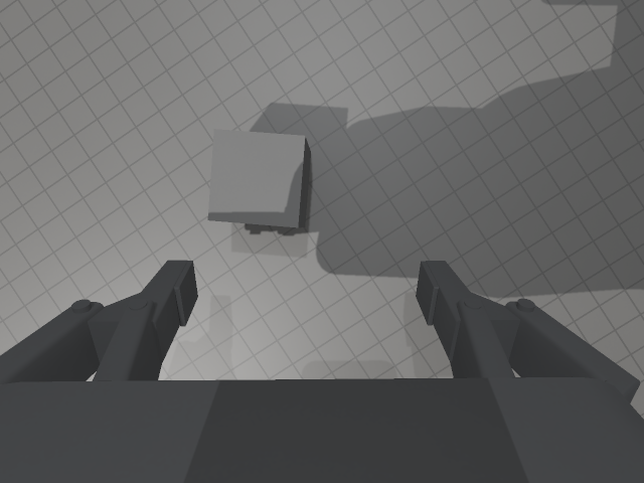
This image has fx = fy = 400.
the block at pixel x=259, y=178 range from camera: 15.0 cm
the surface at x=100, y=262 camera range: 18.8 cm
distance from camera to the surface at x=84, y=72: 18.5 cm
the block at pixel x=259, y=178 distance from the surface at x=332, y=31: 8.1 cm
